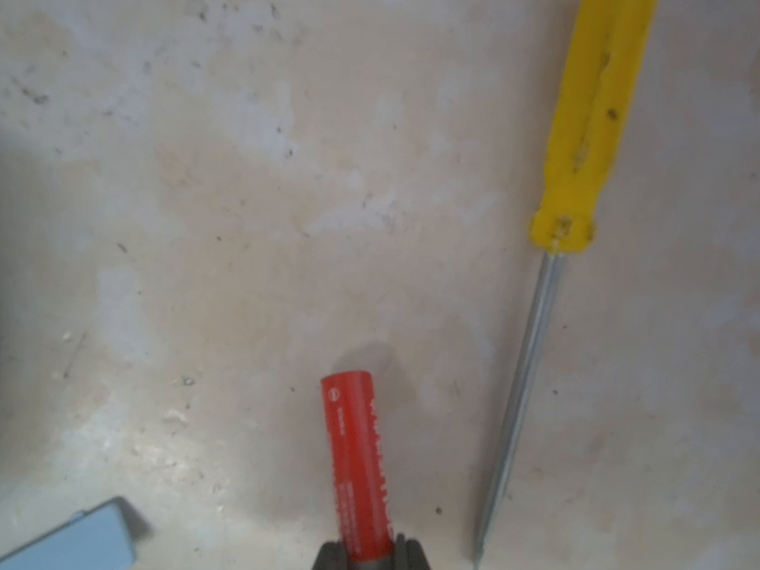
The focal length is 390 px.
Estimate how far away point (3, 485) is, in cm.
10.1
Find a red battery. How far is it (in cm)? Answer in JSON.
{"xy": [349, 388], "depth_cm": 9.2}
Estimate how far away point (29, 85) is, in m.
0.088
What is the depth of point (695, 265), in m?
0.115
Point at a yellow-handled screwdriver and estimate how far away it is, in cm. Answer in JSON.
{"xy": [595, 72], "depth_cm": 8.6}
